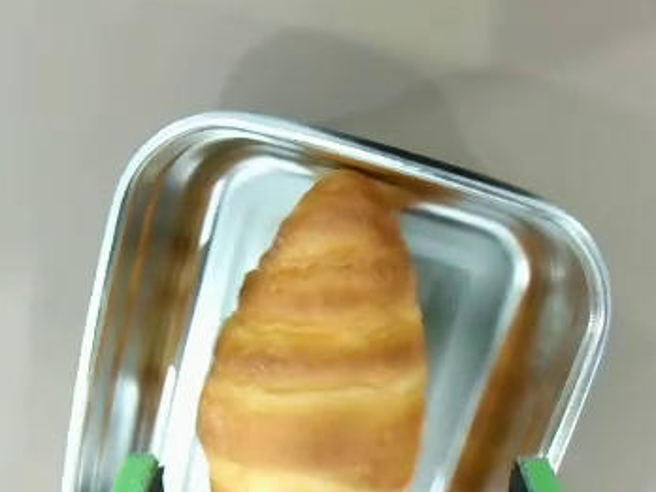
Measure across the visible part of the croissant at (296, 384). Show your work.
Real size ≈ 6.3 cm
Endpoints: (213, 359), (422, 422)
Size in the image = √((422 − 213)² + (422 − 359)²) = 218 px
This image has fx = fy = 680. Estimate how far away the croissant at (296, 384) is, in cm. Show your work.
Distance = focal length × real size ÷ size in the image = 680 × 6.3 ÷ 218 = 19.7 cm
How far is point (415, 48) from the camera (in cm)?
20.0
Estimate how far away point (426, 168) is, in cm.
15.5
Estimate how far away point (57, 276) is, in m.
0.227
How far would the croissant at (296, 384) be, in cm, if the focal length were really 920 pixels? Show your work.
Distance = focal length × real size ÷ size in the image = 920 × 6.3 ÷ 218 = 26.6 cm
